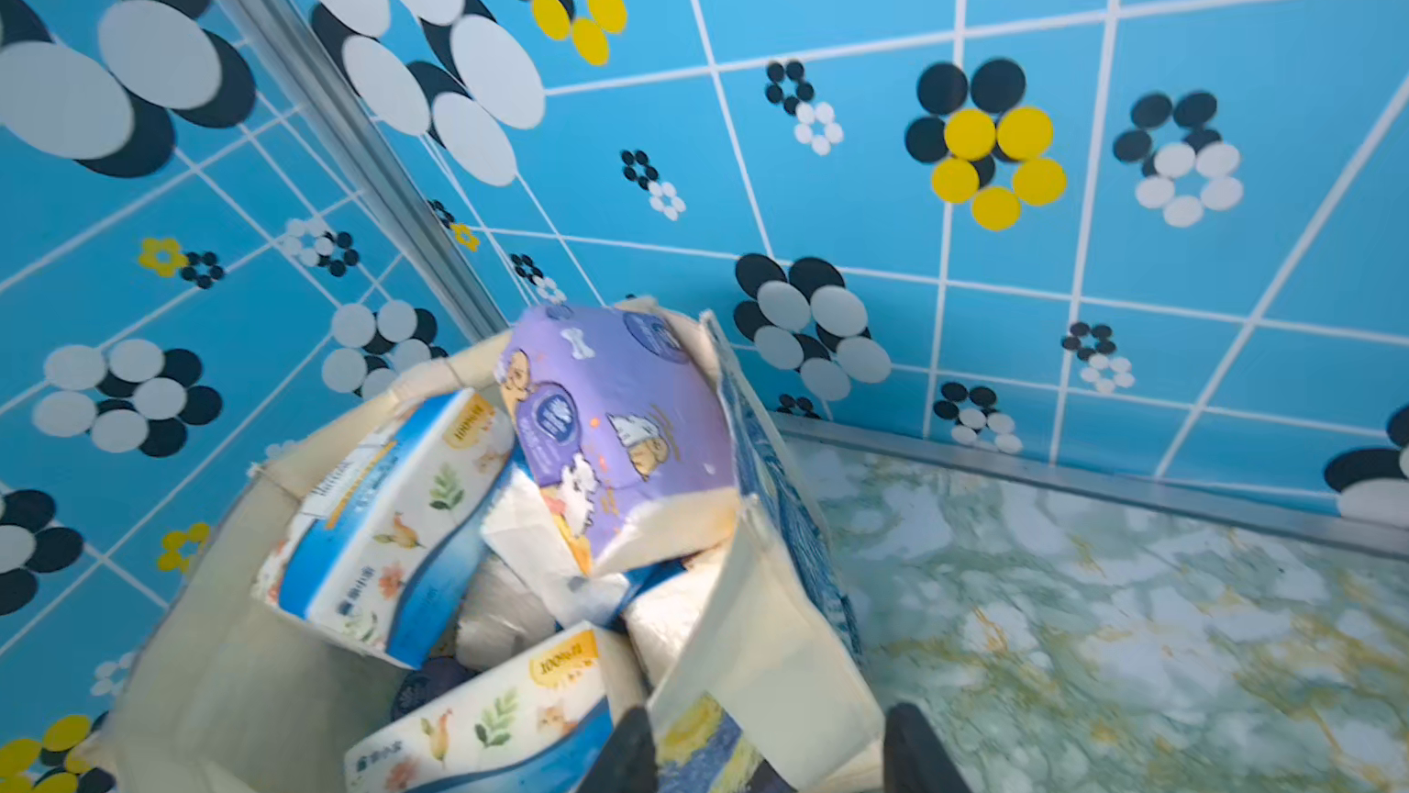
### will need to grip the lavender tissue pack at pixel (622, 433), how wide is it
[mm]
102 mm

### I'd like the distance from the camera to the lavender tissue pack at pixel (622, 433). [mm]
297 mm

